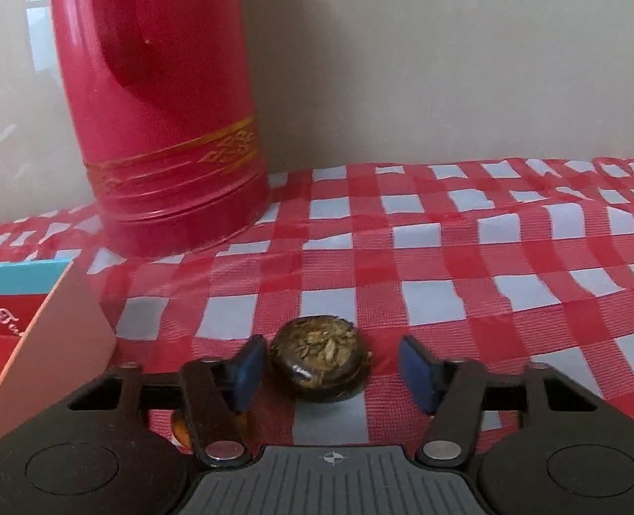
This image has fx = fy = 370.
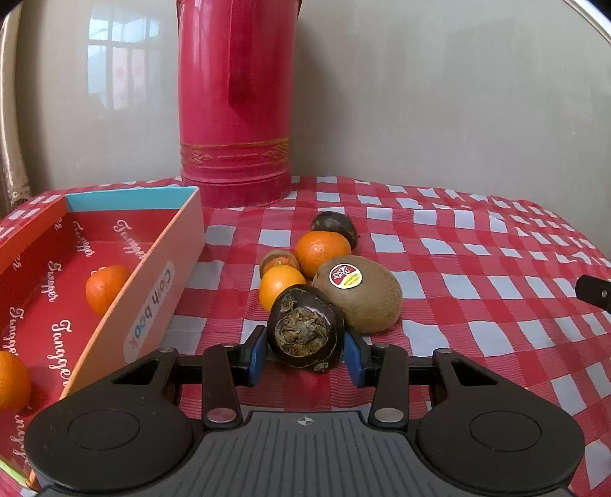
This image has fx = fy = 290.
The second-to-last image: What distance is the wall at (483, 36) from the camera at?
That's 11.6 inches.
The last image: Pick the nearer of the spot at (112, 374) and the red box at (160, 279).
The spot at (112, 374) is nearer.
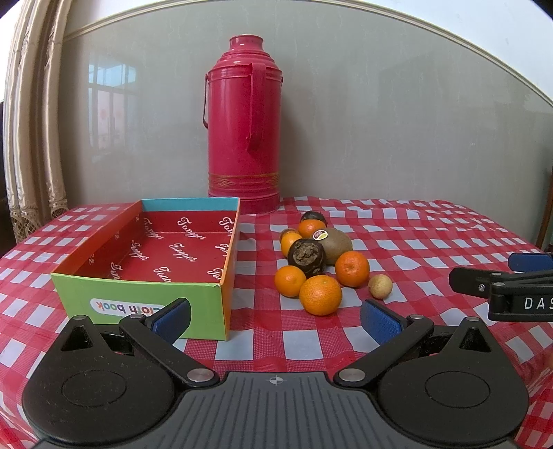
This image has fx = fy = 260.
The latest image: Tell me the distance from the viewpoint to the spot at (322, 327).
Looks like 8.6 inches.
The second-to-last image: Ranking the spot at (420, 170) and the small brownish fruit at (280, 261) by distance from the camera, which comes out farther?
The farther one is the spot at (420, 170).
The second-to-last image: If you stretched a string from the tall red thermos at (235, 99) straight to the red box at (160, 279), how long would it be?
Roughly 7.9 inches.
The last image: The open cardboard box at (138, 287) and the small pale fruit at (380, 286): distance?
approx 8.8 inches
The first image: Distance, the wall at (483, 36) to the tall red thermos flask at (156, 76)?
They're about 12.0 inches apart.
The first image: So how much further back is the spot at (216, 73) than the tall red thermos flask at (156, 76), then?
Around 1.1 inches deeper.
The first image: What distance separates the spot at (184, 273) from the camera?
Somewhere near 9.0 inches.
